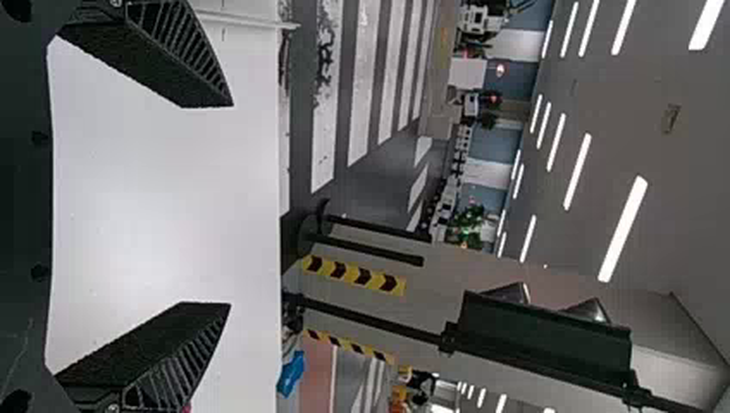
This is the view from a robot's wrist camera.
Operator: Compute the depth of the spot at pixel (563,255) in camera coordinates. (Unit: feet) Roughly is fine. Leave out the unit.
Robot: 19
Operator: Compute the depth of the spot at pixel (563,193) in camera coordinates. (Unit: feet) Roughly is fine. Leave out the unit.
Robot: 21
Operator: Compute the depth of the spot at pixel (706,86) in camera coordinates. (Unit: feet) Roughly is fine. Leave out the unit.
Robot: 10
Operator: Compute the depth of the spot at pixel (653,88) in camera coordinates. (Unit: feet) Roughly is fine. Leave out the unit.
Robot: 13
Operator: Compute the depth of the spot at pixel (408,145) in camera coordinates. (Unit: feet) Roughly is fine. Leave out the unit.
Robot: 20
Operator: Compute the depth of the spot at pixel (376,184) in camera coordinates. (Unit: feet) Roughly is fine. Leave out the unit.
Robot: 15
